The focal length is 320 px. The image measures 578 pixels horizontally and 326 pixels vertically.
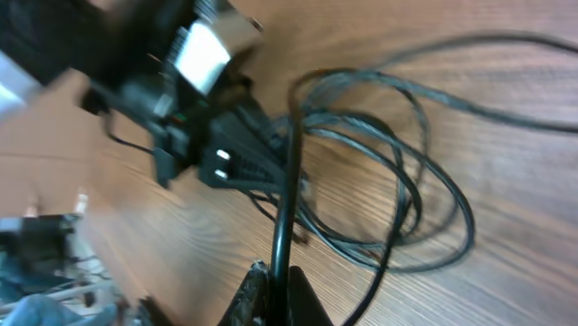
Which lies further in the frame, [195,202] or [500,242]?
[195,202]

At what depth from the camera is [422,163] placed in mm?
261

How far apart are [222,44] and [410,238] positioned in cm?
21.7

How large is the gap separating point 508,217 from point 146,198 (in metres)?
0.57

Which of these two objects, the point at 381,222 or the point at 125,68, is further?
the point at 381,222

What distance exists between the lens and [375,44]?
11.93 inches

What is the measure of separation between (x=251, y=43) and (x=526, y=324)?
0.27 m

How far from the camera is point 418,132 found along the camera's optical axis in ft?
0.90

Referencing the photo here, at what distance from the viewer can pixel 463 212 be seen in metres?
0.25

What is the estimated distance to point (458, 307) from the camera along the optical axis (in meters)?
0.25

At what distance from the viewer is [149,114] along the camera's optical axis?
9.24 inches

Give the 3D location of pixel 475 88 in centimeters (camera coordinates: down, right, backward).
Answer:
(-5.8, 14.6, -24.6)

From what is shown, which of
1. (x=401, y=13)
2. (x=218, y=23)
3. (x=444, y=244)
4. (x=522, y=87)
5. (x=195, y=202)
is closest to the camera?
(x=218, y=23)

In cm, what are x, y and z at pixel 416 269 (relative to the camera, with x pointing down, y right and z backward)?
(9.1, 10.9, -26.8)

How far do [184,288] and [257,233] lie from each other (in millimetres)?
198

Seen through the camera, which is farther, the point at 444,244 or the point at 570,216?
the point at 444,244

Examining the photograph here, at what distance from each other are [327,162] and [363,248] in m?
0.09

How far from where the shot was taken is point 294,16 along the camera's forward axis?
1.219ft

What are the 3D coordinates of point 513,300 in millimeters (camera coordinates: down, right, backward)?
(98, 161, -224)

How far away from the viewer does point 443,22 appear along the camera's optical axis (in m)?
0.26

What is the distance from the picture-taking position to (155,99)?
0.762 ft

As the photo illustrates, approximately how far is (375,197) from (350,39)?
6.32 inches

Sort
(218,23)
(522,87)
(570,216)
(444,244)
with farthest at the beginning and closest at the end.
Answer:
(444,244)
(522,87)
(570,216)
(218,23)
